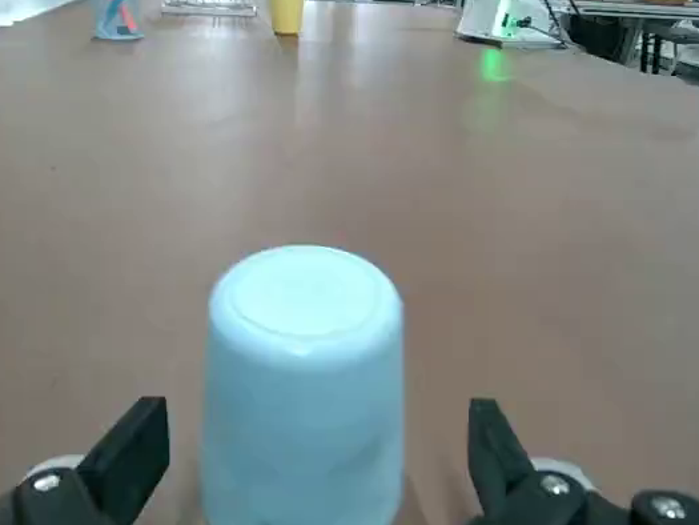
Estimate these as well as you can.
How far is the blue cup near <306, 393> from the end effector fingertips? 2.0 cm from the fingertips.
